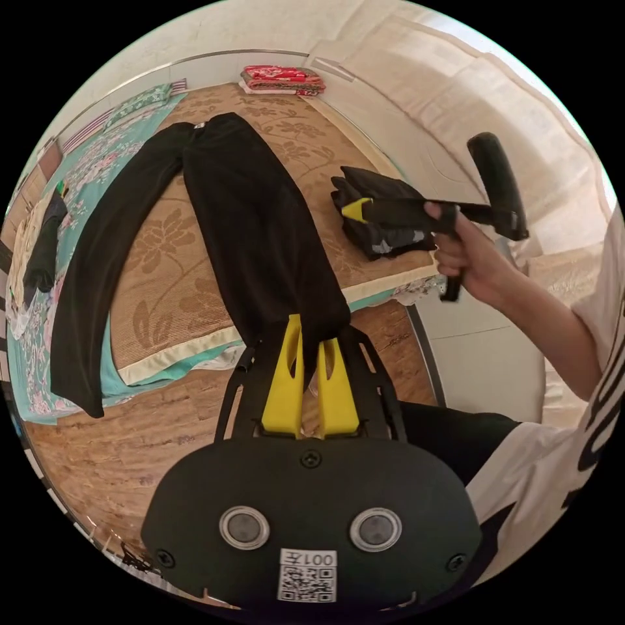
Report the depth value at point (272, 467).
about 4.4 centimetres
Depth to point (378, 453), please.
about 4.7 centimetres
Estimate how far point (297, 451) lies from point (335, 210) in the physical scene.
about 75.3 centimetres
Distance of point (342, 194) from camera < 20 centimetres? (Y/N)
N
